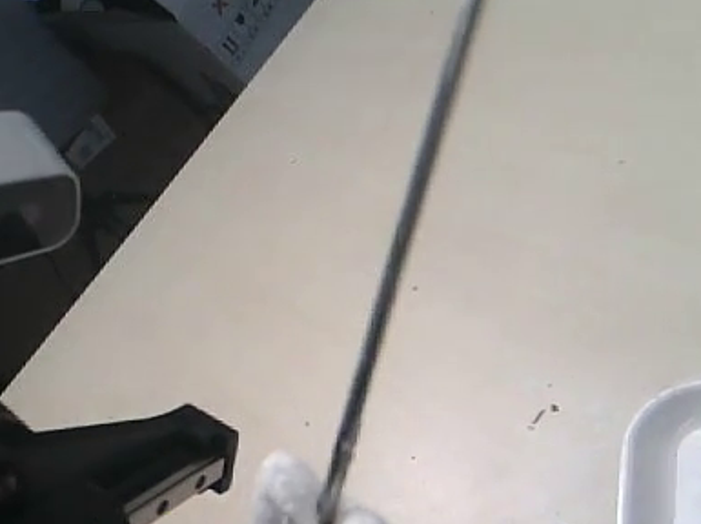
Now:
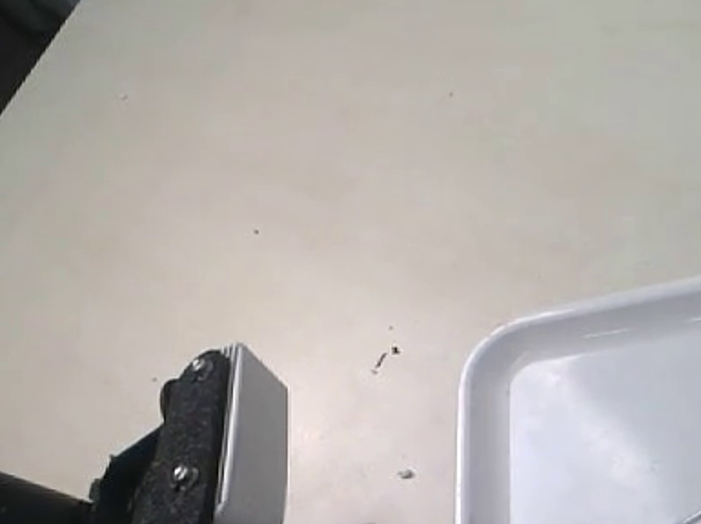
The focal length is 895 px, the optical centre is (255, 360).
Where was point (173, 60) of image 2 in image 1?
[343, 129]
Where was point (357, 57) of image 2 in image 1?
[527, 126]
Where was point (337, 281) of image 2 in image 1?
[497, 338]
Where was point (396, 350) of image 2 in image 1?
[555, 407]
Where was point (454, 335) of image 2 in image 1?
[617, 396]
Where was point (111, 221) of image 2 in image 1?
[275, 275]
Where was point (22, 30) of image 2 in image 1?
[195, 104]
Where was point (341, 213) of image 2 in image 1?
[503, 274]
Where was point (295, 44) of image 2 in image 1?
[464, 114]
